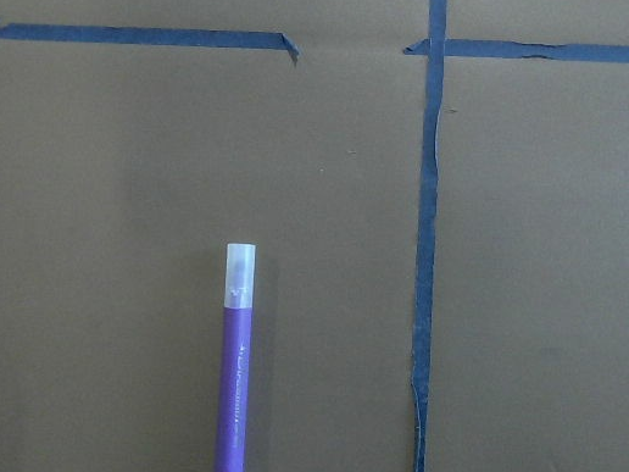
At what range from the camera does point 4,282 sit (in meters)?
0.33

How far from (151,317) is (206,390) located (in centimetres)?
5.2

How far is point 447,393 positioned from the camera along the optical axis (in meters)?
0.31

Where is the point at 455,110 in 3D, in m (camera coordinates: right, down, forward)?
(0.081, -0.073, 0.322)

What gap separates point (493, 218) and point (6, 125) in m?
0.29

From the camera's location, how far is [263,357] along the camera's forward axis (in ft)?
1.05

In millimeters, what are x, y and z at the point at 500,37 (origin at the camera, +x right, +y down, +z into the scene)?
(108, -116, 322)

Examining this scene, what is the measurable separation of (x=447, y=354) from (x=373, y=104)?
0.15 metres

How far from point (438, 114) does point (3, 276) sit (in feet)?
0.89

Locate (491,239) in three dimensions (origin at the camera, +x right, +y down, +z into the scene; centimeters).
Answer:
(10.0, 0.2, 31.7)

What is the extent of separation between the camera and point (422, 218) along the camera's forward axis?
320mm

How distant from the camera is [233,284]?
0.31 meters

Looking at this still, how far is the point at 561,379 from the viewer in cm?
31.0

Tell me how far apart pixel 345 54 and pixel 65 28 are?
170 mm

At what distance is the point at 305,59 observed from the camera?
12.95 inches

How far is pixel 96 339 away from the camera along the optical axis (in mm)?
327

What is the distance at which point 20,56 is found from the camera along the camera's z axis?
339mm

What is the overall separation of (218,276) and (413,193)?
12.1cm
